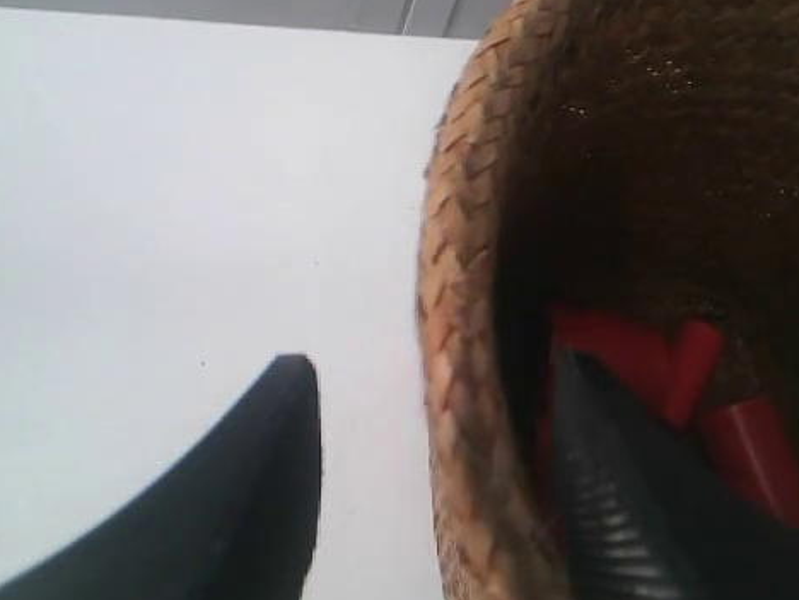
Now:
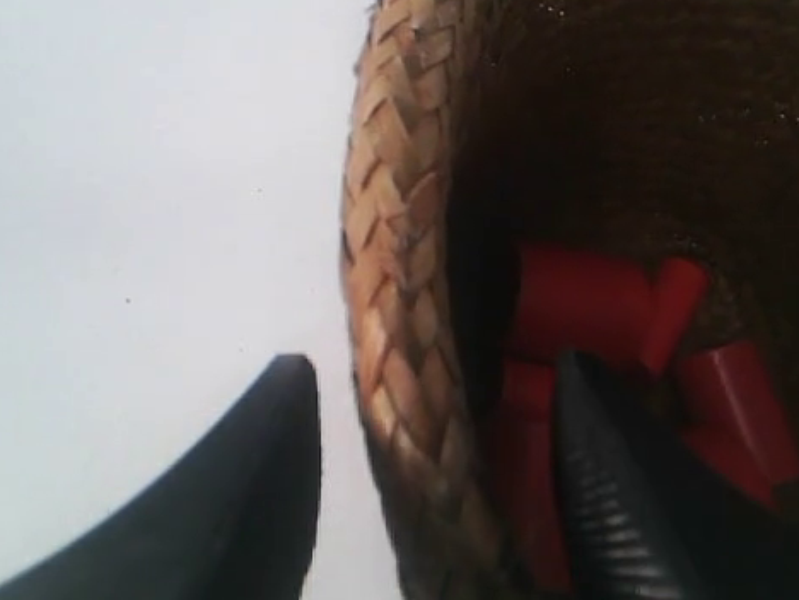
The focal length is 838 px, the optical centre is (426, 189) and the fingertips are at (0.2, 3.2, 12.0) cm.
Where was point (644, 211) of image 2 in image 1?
[665, 277]
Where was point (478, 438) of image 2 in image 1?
[517, 447]
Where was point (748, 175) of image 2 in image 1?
[756, 244]
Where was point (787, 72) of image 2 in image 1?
[783, 154]
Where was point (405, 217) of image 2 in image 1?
[465, 284]
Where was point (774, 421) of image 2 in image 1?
[789, 471]
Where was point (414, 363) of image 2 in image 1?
[471, 391]
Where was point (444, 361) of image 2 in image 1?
[492, 391]
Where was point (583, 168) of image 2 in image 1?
[609, 241]
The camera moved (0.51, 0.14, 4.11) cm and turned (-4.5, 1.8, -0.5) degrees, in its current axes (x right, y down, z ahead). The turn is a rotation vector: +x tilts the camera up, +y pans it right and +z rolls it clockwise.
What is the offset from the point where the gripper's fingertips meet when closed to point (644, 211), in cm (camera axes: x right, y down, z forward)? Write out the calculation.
Match in image 1: (665, 277)
Lens distortion: small
Corrected for the turn = (665, 277) rotated by (4.5, -1.8, 0.5) degrees = (635, 212)
Parallax in x = 635 - 644 = -9 px, too small to triangulate
Depth ~ 36.9 cm
Right of the camera = (x - centre x) * depth / focal length = (644 - 426) * 36.9 / 838 = 9.6 cm
Down from the camera = (y - centre y) * depth / focal length = (211 - 189) * 36.9 / 838 = 1.0 cm
From the fingertips = (right, down, depth) - fingertips = (9.6, 1.0, 36.9) - (0.2, 3.2, 12.0) = (9.4, -2.2, 24.9) cm
Would closing now pinch that exact spot? no
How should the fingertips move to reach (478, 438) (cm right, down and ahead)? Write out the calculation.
Match in image 1: (517, 447)
Lens distortion: small
Corrected for the turn = (517, 447) rotated by (4.5, -1.8, 0.5) degrees = (487, 377)
Parallax in y = 377 - 438 = -61 px
Pixels from centre = 377 - 189 = 188 px
Depth = (focal length * move down - pixels from centre * move ahead) / parallax = (838 * 0.14 - 188 * 4.11) / (-61) = (117.32 - 772.68) / (-61) = -655.36 / (-61) = 10.7 cm
Right of the camera = (x - centre x) * depth / focal length = (478 - 426) * 10.7 / 838 = 0.7 cm
Down from the camera = (y - centre y) * depth / focal length = (438 - 189) * 10.7 / 838 = 3.2 cm
From the fingertips = (right, down, depth) - fingertips = (0.7, 3.2, 10.7) - (0.2, 3.2, 12.0) = (0.5, 0.0, -1.3) cm
Would closing now pinch that exact spot? yes
